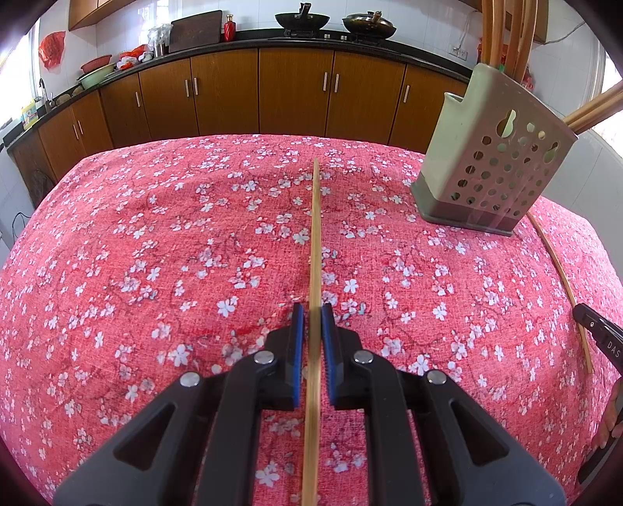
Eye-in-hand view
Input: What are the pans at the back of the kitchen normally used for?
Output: They are normally used for cooking food on a stove.
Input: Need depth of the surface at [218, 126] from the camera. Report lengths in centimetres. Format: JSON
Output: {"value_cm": 118.5}
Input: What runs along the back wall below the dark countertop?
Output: It is a row of brown wooden cabinets with metal handles.
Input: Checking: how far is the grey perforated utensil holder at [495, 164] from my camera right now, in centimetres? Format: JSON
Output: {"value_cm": 13.7}
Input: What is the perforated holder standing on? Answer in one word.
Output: Tablecloth
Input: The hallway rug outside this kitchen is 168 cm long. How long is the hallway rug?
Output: 168 cm
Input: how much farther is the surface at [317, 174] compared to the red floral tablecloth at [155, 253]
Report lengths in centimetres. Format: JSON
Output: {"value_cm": 5.6}
